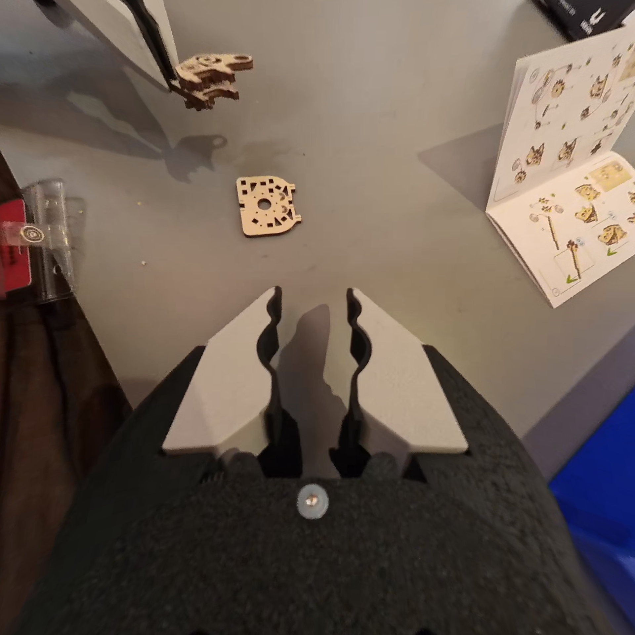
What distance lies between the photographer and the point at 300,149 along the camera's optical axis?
203 mm

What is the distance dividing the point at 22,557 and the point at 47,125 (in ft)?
0.851

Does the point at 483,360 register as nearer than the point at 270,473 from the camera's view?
No

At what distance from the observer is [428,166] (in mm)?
217

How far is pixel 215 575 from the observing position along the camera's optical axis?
0.041m

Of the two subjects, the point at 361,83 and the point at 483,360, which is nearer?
the point at 483,360

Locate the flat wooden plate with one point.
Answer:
(268, 206)

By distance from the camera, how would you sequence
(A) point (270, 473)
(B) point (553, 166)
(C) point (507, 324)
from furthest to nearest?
(B) point (553, 166)
(C) point (507, 324)
(A) point (270, 473)

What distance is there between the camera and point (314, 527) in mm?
46

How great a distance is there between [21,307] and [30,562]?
0.140 meters

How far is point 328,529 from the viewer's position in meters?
0.046

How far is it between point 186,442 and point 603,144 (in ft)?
1.249

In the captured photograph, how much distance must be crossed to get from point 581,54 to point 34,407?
40.4 cm

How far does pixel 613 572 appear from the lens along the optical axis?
123mm

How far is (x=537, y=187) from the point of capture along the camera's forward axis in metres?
0.224

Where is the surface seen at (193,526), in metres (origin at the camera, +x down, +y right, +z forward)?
(0.036, -0.022, 0.046)

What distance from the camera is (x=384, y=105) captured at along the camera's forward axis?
22.6 cm

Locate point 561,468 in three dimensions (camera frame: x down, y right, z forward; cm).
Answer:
(9.7, 15.8, 17.2)
